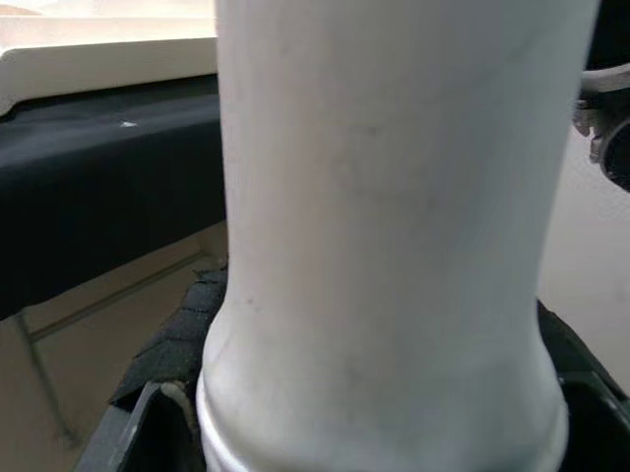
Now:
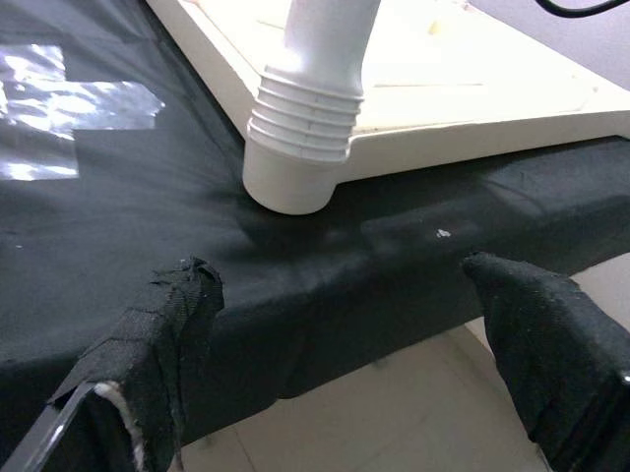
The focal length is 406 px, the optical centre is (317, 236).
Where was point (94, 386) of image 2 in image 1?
on the gripper
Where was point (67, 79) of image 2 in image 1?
out of view
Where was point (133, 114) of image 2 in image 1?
out of view
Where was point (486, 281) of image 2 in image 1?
on the gripper
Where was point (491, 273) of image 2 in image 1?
on the gripper
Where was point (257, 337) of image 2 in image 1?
out of view
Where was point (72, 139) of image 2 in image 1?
out of view
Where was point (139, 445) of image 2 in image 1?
on the gripper
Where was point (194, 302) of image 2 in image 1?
on the gripper
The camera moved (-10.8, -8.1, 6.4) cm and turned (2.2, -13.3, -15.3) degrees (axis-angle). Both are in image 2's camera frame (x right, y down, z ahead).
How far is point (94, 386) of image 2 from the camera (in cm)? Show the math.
Match in image 1: it moves with the camera, so can't triangulate
Estimated depth ≈ 5.8 cm
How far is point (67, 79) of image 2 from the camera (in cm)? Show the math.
Match in image 1: out of view, so can't triangulate
Estimated depth ≈ 24.8 cm
